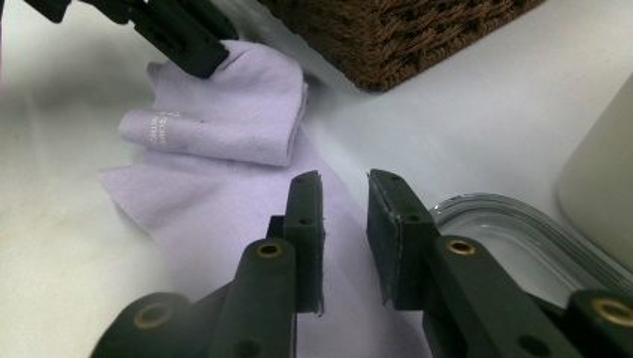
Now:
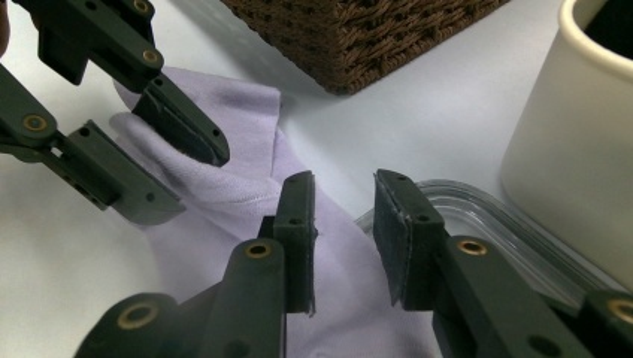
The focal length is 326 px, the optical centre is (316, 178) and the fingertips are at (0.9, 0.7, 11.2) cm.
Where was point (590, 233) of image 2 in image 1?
out of view
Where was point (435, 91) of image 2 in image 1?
[478, 92]
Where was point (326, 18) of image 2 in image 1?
[364, 6]
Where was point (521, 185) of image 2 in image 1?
[586, 205]
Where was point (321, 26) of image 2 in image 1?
[357, 14]
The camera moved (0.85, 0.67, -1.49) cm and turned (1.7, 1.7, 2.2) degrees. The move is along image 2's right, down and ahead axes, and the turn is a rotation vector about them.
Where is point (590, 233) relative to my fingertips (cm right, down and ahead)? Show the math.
Same point in image 1: out of view, so can't triangulate
Estimated depth ≈ 10.9 cm
Right of the camera ≈ 9.3 cm
Down from the camera ≈ 1.9 cm
Offset = (right, down, depth) - fingertips = (9.3, 1.9, 10.9) - (0.9, 0.7, 11.2) = (8.4, 1.2, -0.3) cm
Between the fingers? no
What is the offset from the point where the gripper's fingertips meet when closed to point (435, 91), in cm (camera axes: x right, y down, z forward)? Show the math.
Same point in image 1: (478, 92)
Lens distortion: small
Without the rotation = (478, 92) rotated by (-1.7, -1.7, -2.2) degrees = (462, 98)
Parallax in x = 462 - 435 = 27 px
Pixels from centre = 462 - 316 = 146 px
Depth = (focal length * move right - pixels from centre * move ahead) / parallax = (326 * 0.85 - 146 * (-1.49)) / 27 = (277.1 - (-217.54)) / 27 = 494.64 / 27 = 18.3 cm
Right of the camera = (x - centre x) * depth / focal length = (435 - 316) * 18.3 / 326 = 6.7 cm
Down from the camera = (y - centre y) * depth / focal length = (91 - 178) * 18.3 / 326 = -4.9 cm
Offset = (right, down, depth) - fingertips = (6.7, -4.9, 18.3) - (0.9, 0.7, 11.2) = (5.8, -5.6, 7.1) cm
Between the fingers? no
